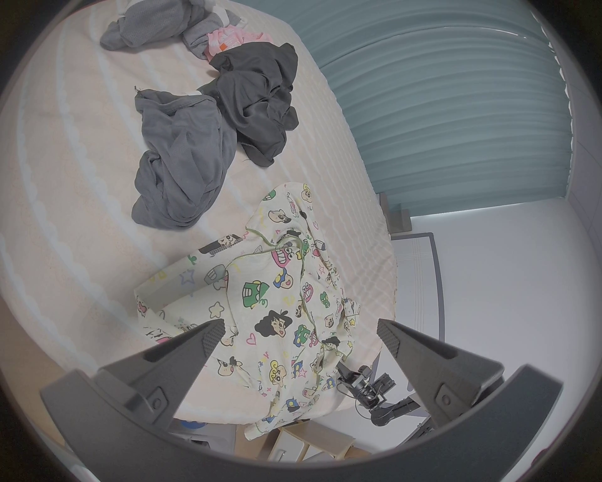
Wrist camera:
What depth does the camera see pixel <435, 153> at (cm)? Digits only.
105.9
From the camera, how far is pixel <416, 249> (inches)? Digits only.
50.9
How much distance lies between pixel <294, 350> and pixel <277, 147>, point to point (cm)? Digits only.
40.0
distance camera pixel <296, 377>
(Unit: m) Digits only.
0.298
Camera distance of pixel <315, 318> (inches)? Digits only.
14.8
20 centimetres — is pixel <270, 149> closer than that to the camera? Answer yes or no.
no
